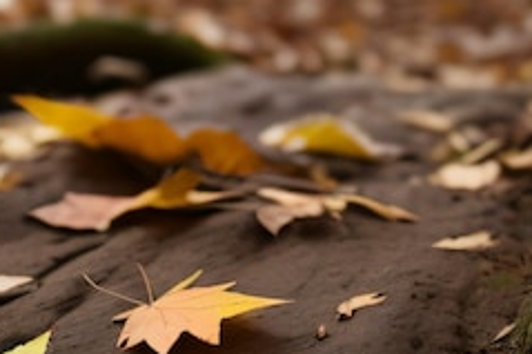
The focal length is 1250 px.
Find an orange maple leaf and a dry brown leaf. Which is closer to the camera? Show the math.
Orange maple leaf: at (185, 315), depth ≈ 54.3 cm
Dry brown leaf: at (121, 205), depth ≈ 66.1 cm
Comparison: 54.3 < 66.1
Closer to the camera: orange maple leaf
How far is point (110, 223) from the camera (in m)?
0.67
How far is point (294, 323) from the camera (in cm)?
55.6
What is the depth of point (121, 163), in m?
0.74
